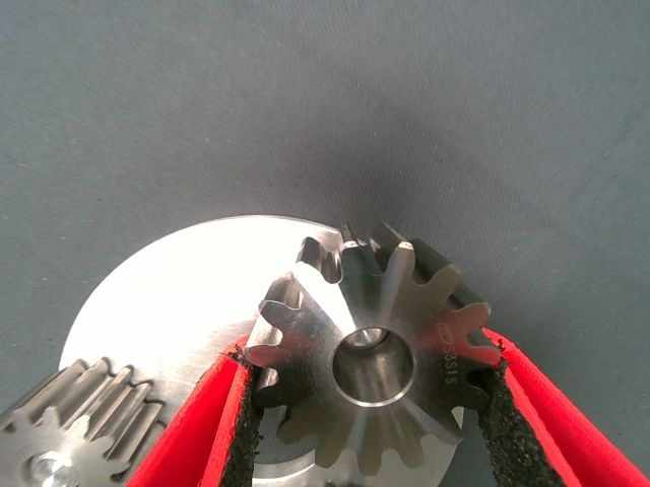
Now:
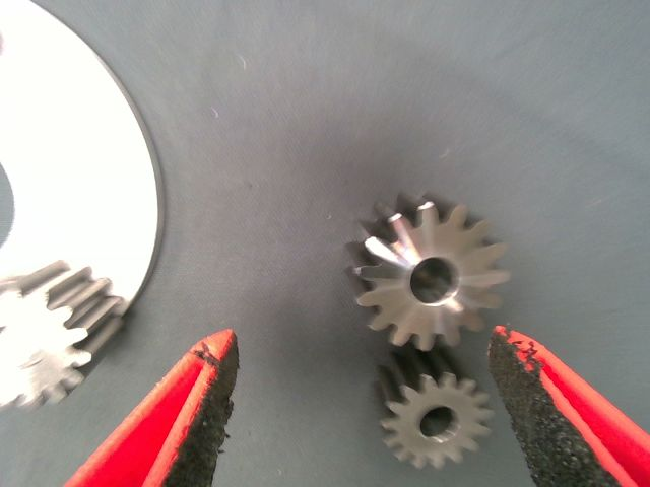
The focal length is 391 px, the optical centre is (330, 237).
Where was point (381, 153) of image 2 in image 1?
out of view
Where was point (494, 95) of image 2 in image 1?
out of view
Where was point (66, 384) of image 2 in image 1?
out of view
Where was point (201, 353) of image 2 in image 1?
on the gripper
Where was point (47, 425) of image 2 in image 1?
out of view
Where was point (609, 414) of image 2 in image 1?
on the gripper
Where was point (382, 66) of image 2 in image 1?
out of view
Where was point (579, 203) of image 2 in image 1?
out of view
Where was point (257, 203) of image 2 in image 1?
hidden
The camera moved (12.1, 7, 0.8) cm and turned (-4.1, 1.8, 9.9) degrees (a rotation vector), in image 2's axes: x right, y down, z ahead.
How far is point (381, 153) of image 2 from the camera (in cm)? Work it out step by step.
Match in image 1: out of view, so can't triangulate
Estimated depth: about 14.8 cm
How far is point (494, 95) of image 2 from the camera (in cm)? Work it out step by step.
Match in image 1: out of view, so can't triangulate
Estimated depth: about 14.6 cm
